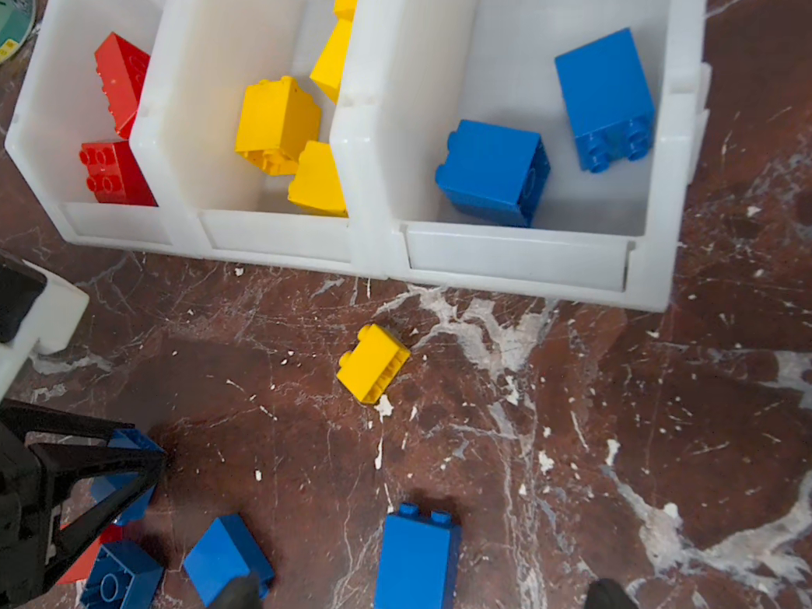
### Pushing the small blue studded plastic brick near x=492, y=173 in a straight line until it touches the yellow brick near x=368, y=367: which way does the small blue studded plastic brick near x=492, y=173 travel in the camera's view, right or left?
Left.

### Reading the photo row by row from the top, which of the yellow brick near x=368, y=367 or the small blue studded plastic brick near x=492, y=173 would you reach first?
The small blue studded plastic brick.

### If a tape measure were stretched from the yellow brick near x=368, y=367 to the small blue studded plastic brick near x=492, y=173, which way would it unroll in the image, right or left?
Right.

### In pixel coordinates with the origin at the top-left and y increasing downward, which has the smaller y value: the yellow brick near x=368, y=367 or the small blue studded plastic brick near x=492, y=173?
The small blue studded plastic brick.

